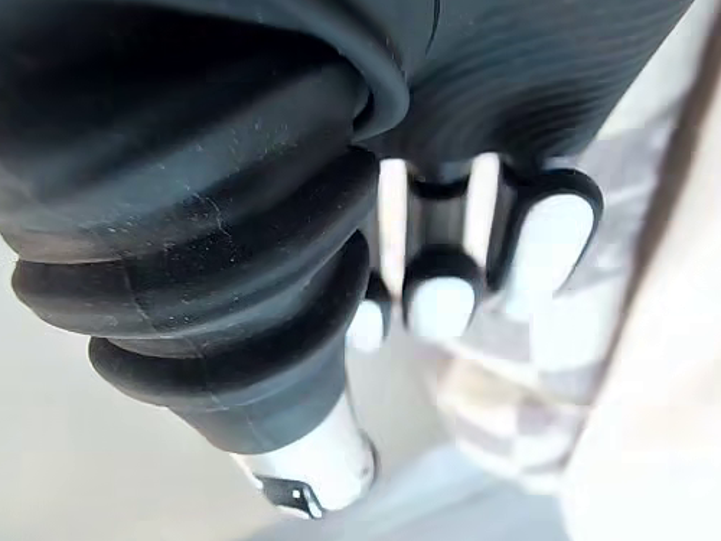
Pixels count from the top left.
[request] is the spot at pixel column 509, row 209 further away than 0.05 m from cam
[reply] Yep.
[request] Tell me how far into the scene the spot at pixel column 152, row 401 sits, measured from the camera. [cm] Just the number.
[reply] 8.5
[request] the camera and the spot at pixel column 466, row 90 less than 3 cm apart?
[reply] Nope.
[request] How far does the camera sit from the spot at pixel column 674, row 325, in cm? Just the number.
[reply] 23.0
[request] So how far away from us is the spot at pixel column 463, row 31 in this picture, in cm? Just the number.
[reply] 7.7
